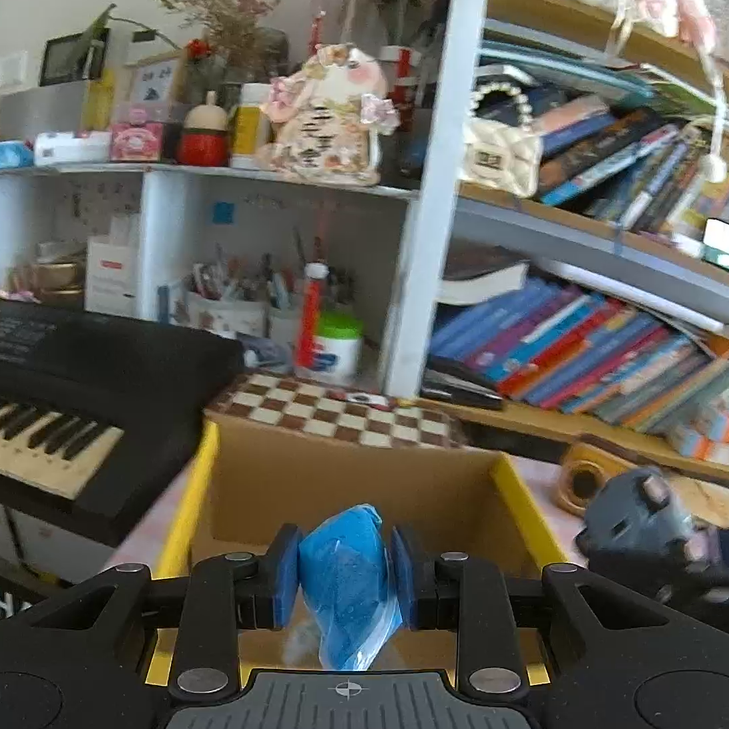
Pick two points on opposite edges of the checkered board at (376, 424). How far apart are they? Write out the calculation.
Physical span ≈ 28.1 cm
Opposite edges: (233, 391), (465, 445)
Apparent span = √((465 - 233)² + (445 - 391)²) = 238 px
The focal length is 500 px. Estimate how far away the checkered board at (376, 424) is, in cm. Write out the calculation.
Distance from the camera = focal length × physical span / apparent span = 500 × 28.1 / 238 = 59.0 cm
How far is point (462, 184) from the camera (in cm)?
55.0
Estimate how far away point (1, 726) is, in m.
0.042
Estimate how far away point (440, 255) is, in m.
0.572
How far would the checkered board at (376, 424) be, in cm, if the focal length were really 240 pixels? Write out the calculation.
Distance from the camera = focal length × physical span / apparent span = 240 × 28.1 / 238 = 28.3 cm
